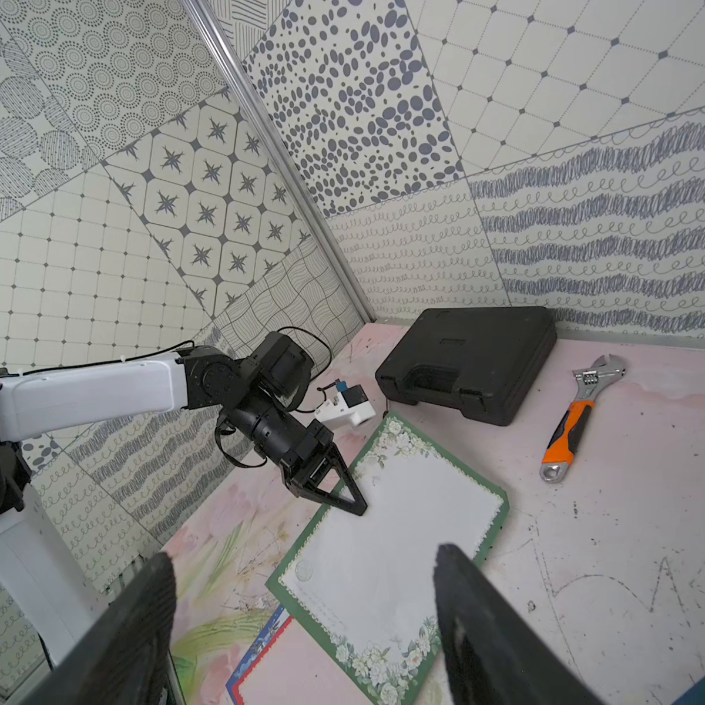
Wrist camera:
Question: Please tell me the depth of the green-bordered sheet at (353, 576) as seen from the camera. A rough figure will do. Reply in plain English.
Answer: The camera is separated from the green-bordered sheet by 458 millimeters.

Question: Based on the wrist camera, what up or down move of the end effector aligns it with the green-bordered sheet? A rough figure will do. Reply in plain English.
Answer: Looking through the wrist camera, the vertical separation between the gripper's forward line and the green-bordered sheet is 340 millimeters down.

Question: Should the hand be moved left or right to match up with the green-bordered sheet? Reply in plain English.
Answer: The green-bordered sheet lies to the gripper's right.

